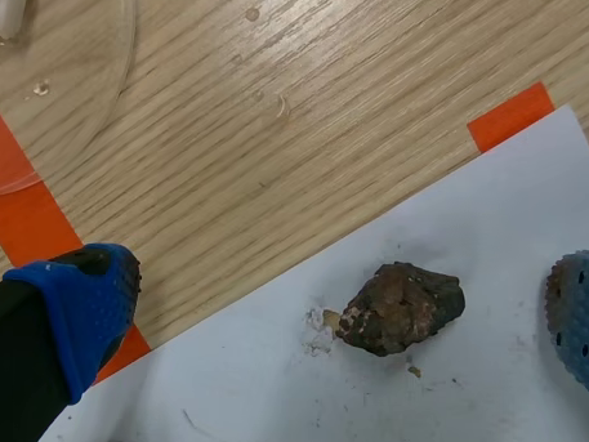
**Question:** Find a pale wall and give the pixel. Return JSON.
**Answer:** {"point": null}

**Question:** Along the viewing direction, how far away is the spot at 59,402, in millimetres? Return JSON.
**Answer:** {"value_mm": 90}

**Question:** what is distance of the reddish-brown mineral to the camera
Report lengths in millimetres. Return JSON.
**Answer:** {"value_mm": 107}

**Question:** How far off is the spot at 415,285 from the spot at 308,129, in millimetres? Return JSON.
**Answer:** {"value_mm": 46}

